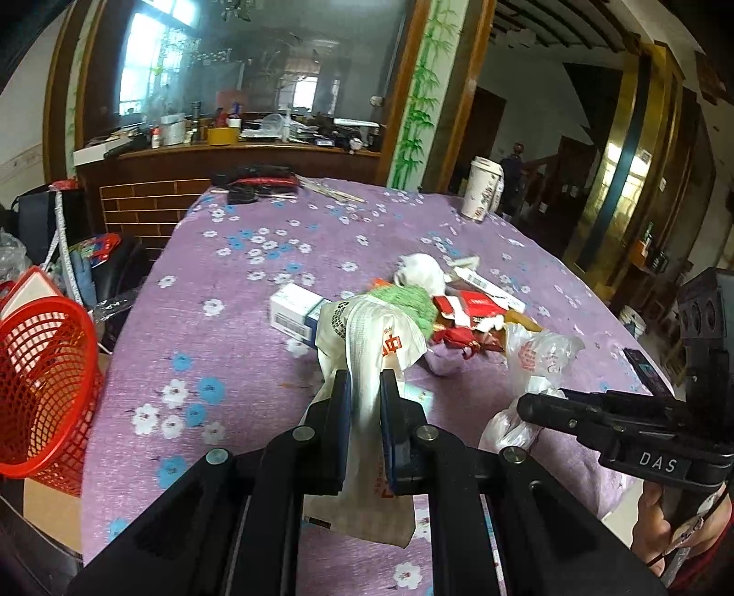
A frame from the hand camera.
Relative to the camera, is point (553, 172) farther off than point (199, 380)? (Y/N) Y.
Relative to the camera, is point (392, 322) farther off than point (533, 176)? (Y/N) N.
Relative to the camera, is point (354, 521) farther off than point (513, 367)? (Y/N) N.
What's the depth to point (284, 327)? About 26.7 cm.
